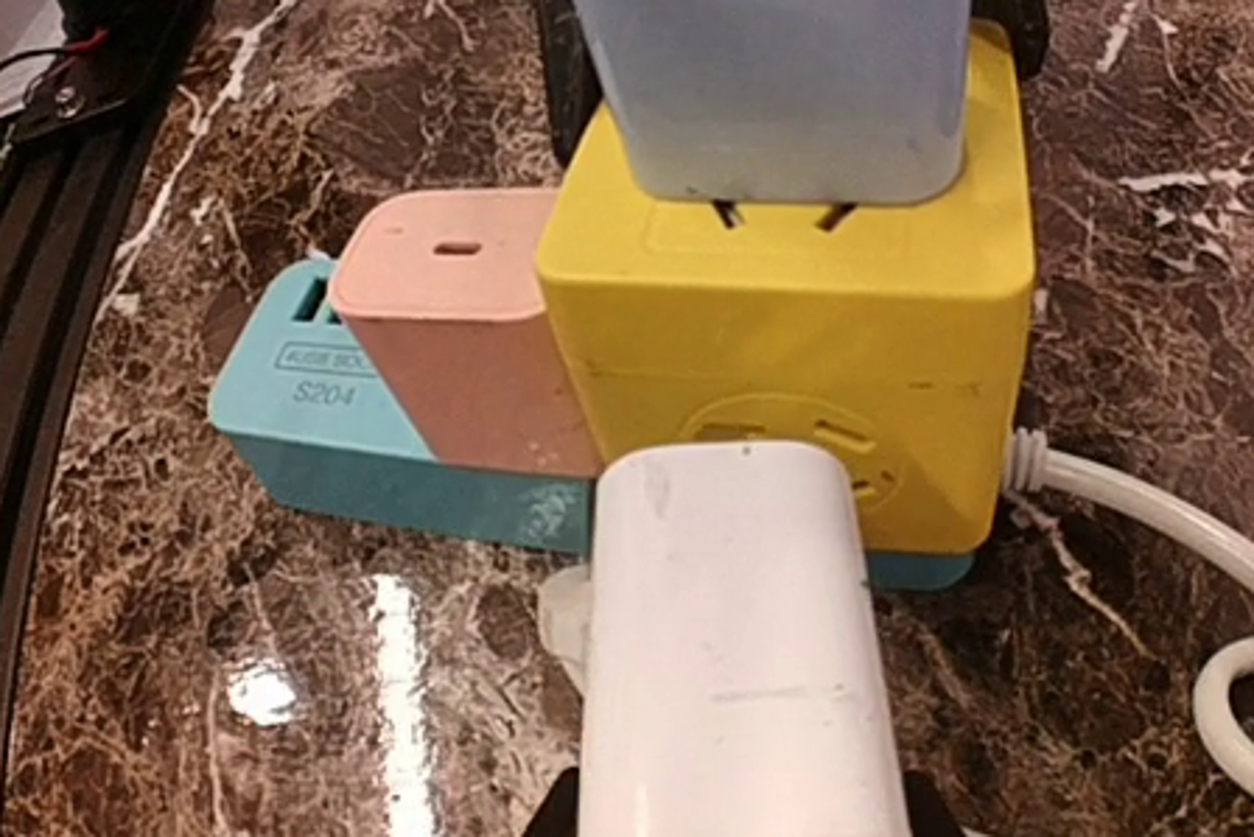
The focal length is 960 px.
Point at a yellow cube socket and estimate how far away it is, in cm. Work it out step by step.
Pixel: (855, 331)
Edges: (556, 331), (1035, 281)
Size in pixels = √((1035 - 556)² + (331 - 281)²) = 482 px
Physical size ≈ 5.7 cm
Distance = focal length · physical size / size in pixels = 960 · 5.7 / 482 = 11.4 cm
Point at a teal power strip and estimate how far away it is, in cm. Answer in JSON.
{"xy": [300, 401], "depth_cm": 18.0}
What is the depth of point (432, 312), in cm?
13.5
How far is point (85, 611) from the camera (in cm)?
18.3
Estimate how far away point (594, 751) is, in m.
0.074
